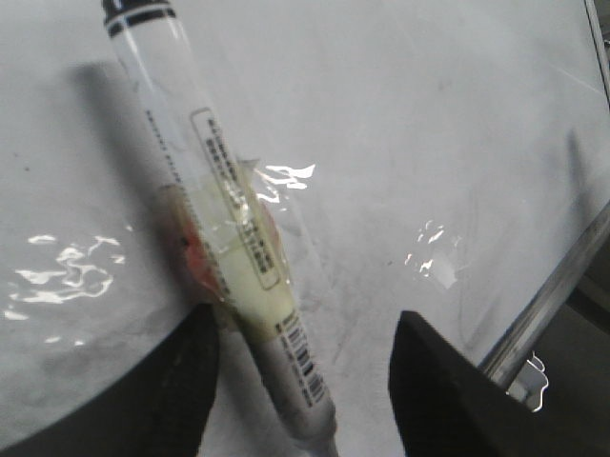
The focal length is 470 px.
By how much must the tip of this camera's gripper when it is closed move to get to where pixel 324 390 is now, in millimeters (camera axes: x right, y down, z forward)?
(5, 13, 5)

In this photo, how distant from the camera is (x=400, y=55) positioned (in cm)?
21.2

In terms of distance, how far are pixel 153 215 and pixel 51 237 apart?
0.024m

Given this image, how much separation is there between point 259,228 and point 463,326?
5.99 inches

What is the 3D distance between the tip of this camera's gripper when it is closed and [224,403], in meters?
0.033

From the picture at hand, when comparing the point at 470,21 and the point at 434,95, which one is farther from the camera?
the point at 470,21

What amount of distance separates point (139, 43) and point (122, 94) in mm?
28

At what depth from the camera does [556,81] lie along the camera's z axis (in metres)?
0.360

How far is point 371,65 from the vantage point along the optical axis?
195 mm

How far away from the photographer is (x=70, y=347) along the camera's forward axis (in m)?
0.105

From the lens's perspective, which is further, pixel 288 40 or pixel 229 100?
pixel 288 40

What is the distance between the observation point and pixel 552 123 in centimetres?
34.5

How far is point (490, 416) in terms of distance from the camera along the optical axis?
72 millimetres

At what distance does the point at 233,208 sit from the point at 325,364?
3.05 inches

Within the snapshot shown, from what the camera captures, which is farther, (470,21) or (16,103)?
(470,21)

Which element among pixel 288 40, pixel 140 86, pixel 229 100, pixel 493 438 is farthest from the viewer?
pixel 288 40

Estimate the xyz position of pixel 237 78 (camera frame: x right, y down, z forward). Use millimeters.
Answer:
(-21, -40, 145)

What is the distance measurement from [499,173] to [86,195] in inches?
9.10

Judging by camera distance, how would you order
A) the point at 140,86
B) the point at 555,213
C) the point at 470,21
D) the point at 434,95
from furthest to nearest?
the point at 555,213 → the point at 470,21 → the point at 434,95 → the point at 140,86

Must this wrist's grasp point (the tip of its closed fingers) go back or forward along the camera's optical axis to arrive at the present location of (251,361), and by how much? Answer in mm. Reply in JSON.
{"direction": "forward", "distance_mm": 21}

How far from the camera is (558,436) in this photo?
68mm

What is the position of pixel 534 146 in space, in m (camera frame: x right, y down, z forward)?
(0.153, -0.042, 0.316)

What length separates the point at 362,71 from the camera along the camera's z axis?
0.191 m

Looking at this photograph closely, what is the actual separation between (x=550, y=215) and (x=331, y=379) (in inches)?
9.19

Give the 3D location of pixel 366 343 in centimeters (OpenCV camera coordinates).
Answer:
(2.2, 4.9, 17.3)

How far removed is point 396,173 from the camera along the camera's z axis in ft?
0.651

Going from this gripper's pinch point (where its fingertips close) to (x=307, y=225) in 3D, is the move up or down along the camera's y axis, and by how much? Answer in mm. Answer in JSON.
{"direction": "up", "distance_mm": 28}
